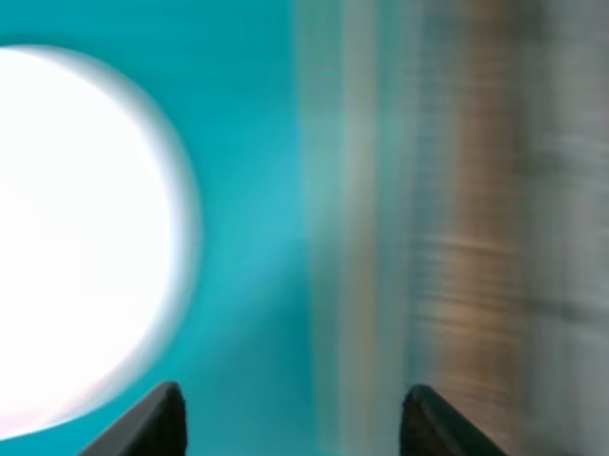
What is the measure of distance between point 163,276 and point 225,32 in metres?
0.128

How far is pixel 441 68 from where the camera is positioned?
0.870 ft

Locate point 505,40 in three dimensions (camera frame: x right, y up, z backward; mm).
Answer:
(98, 92, -261)

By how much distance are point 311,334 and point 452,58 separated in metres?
0.153

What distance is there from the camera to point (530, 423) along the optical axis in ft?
0.836

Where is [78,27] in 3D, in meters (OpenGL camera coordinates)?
(-0.118, 0.105, -0.274)

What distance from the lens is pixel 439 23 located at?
0.868ft

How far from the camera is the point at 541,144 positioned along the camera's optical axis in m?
0.258

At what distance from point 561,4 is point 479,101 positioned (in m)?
0.061

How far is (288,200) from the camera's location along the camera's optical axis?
265mm

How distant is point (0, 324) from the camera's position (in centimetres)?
26.7

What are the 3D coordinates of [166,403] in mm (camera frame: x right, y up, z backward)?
(-21, -27, -83)

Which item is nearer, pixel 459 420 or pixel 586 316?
pixel 459 420

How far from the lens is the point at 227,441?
26.1 centimetres

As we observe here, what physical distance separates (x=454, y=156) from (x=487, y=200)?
0.088 ft

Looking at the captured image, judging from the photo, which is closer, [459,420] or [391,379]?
[459,420]

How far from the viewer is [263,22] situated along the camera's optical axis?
0.883 feet

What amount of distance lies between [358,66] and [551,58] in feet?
0.305

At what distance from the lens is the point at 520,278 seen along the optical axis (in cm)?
25.9

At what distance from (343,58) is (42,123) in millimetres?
155

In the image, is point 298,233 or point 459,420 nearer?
point 459,420
